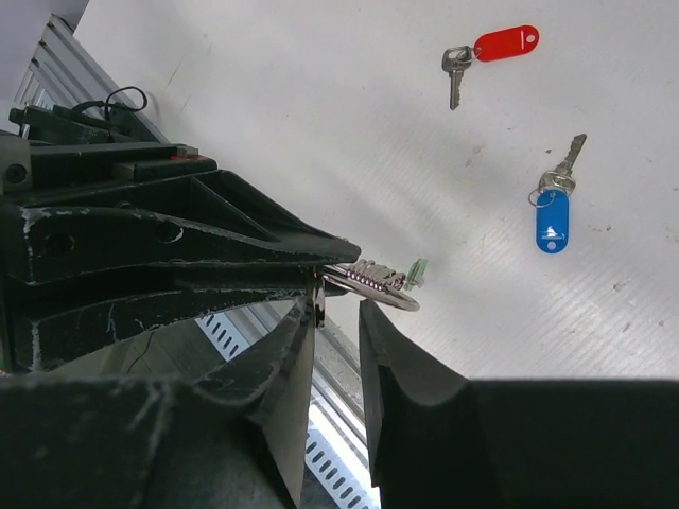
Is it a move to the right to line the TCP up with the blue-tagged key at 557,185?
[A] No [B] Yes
[B]
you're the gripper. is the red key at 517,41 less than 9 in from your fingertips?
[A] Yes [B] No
[B]
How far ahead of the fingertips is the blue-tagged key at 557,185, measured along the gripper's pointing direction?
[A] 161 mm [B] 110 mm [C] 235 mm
[A]
